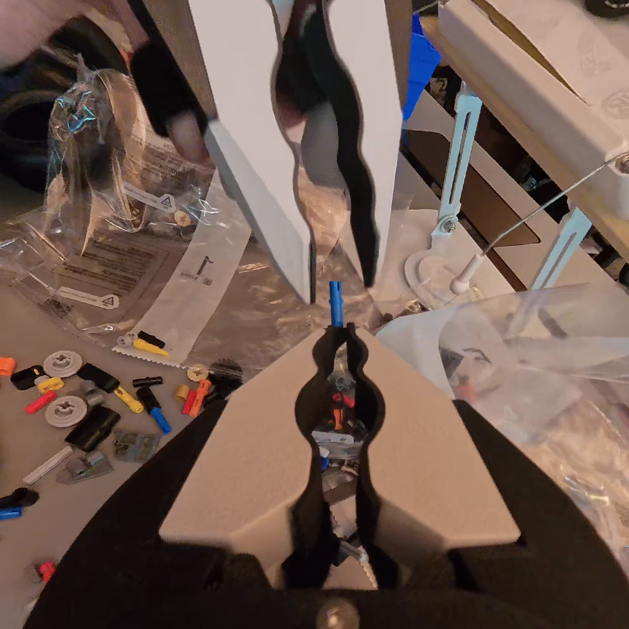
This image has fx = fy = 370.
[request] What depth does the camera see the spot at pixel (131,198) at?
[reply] Around 30.6 cm.
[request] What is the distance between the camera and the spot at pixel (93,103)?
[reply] Around 28.7 cm.
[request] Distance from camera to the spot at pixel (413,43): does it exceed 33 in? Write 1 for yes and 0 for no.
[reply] 0
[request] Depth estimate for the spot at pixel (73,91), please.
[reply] Around 28.0 cm.
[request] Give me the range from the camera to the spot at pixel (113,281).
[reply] Around 27.8 cm.
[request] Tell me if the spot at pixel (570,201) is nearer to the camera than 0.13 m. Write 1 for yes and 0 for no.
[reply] 0
